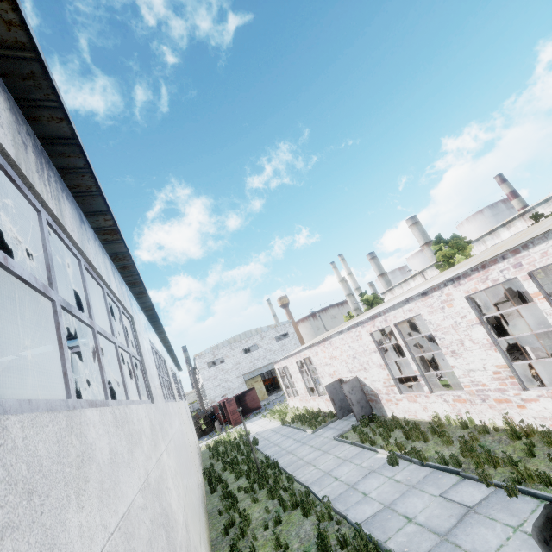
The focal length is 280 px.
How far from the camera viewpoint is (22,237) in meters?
4.61

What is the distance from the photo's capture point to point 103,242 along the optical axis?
5363 mm

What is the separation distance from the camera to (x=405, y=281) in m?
54.2

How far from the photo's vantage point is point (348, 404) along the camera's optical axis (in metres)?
17.9

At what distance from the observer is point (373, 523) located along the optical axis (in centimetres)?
723

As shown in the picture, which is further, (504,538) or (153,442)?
(504,538)

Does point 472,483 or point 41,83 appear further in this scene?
point 472,483

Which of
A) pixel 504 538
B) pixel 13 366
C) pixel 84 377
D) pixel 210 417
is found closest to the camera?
pixel 504 538

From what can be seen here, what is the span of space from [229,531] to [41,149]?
12.6 m

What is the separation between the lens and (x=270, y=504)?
34.7 ft

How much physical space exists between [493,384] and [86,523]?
37.0 ft

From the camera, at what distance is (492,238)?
38469mm

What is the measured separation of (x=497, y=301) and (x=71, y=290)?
47.6 feet

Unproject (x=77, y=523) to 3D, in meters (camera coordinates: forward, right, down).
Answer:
(1.70, -1.23, 1.53)

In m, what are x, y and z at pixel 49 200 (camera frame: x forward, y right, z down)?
(2.99, -2.45, -0.82)

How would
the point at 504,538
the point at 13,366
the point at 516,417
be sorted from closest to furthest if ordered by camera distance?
the point at 504,538, the point at 516,417, the point at 13,366

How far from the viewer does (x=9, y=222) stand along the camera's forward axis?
422 centimetres

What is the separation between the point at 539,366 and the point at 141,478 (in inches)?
536

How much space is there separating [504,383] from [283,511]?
27.9 feet

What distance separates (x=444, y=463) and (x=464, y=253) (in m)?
22.3

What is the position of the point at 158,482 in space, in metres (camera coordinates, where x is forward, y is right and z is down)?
(4.27, -1.82, 3.20)

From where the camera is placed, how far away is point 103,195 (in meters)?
4.27

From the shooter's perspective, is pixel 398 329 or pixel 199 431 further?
pixel 199 431
